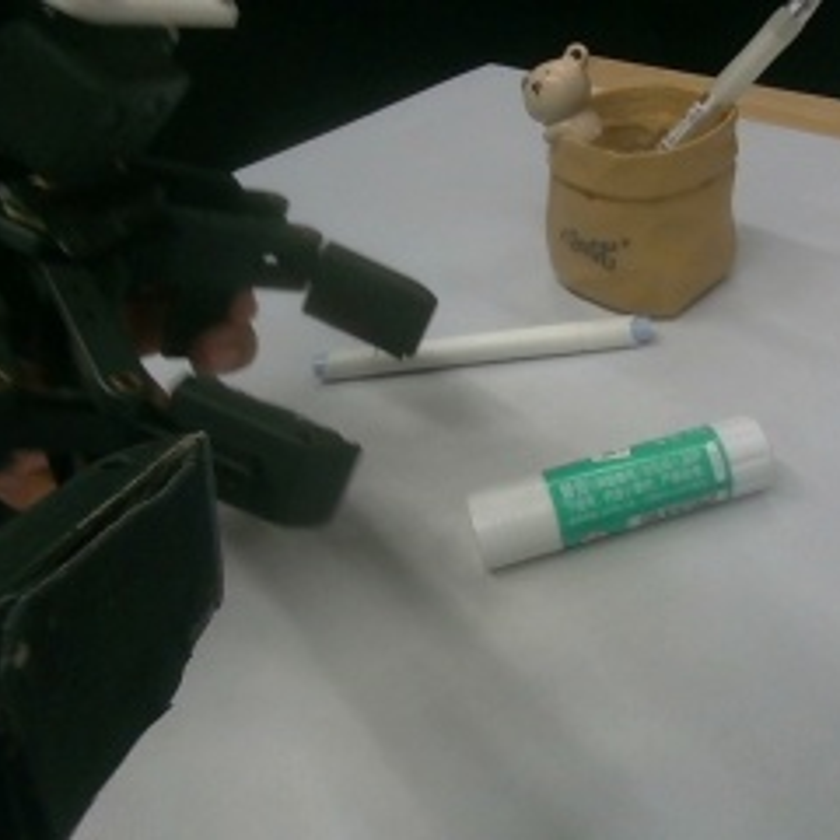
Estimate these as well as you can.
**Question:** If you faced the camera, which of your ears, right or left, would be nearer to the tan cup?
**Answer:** Left.

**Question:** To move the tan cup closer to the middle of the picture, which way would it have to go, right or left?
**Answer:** Left.

